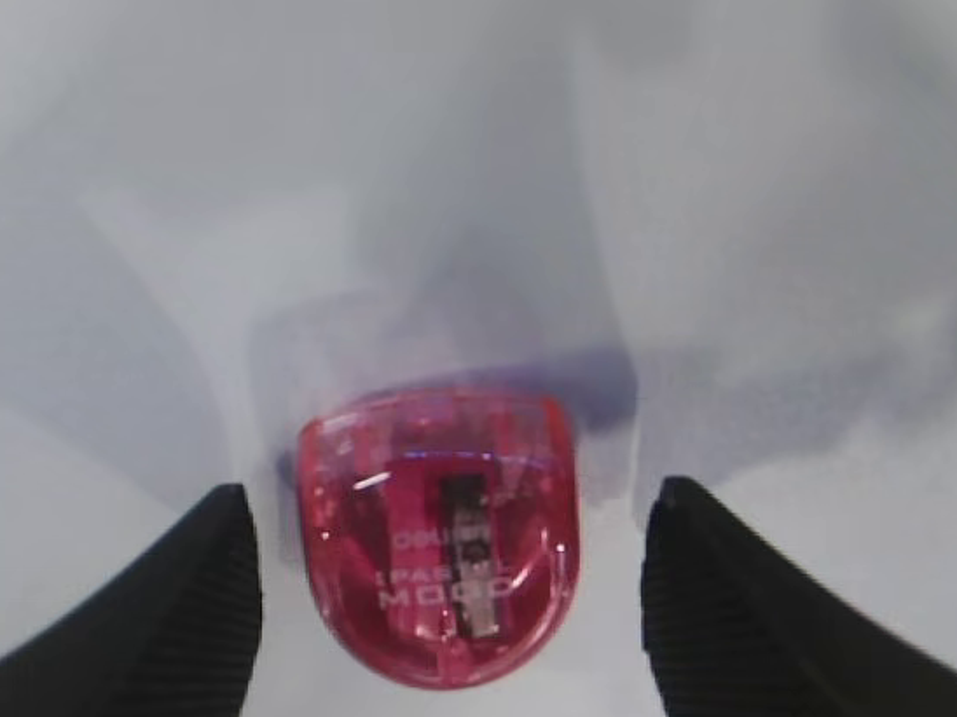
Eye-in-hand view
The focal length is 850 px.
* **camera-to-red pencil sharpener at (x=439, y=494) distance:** 11.2 centimetres
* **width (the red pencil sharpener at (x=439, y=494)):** 3.6 centimetres
